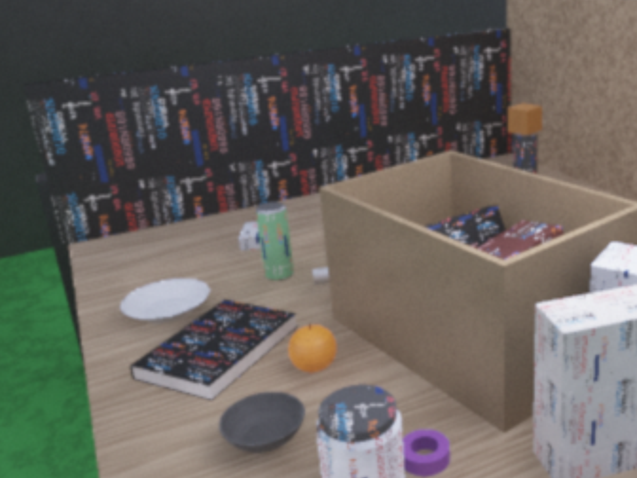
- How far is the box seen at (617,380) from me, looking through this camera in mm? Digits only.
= 685
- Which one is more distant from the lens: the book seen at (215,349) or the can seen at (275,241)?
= can
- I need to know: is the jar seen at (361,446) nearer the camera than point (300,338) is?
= yes
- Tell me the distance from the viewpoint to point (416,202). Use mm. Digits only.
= 1136
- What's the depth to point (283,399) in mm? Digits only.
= 897
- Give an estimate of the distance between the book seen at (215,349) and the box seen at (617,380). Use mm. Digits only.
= 568
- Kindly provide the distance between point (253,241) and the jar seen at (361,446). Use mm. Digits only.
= 759
